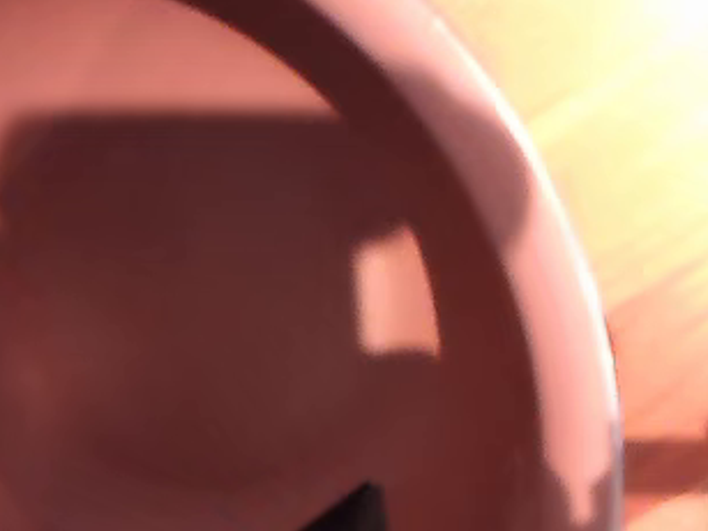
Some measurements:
camera range to the surface at column 363, row 405: 21.4 centimetres
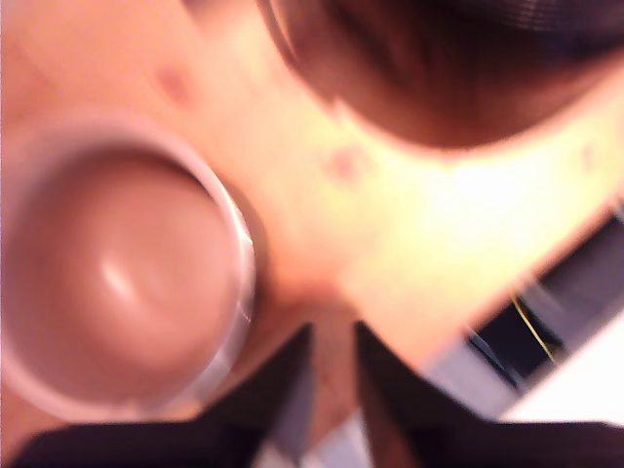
camera range to the surface at column 141, row 222: 32.2 centimetres
